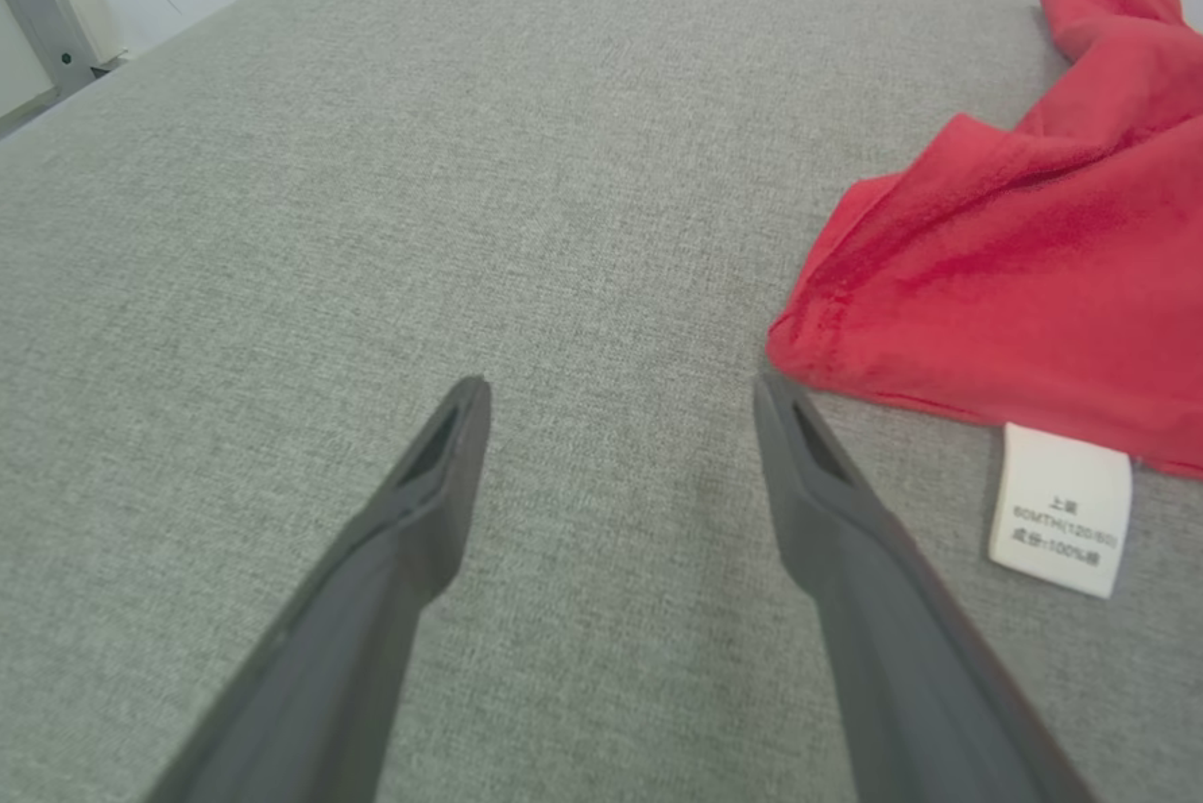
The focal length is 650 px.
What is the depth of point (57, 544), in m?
0.14
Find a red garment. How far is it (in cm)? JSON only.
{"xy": [1156, 277], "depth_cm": 16.4}
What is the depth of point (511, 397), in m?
0.16
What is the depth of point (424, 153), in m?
0.21
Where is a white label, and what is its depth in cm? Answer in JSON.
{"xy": [1060, 527], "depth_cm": 14.1}
